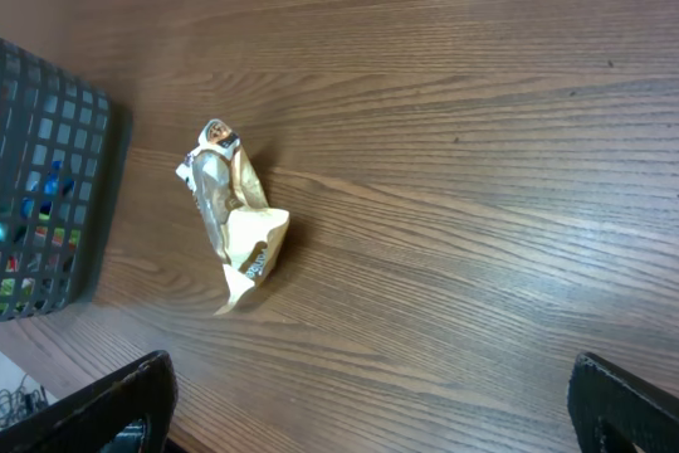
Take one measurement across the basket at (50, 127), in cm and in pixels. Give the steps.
Physical span: about 34.8 cm
Opposite edges: (50, 64), (50, 311)
Span in pixels = 311 - 64 = 247 px
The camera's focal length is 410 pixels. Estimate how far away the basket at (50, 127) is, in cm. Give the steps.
Depth = focal length * physical span / span in pixels = 410 * 34.8 / 247 = 57.8 cm
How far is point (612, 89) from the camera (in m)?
0.33
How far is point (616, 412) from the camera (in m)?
0.08
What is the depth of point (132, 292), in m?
0.60
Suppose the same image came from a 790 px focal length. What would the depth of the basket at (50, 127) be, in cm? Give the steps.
Depth = focal length * physical span / span in pixels = 790 * 34.8 / 247 = 111.3 cm
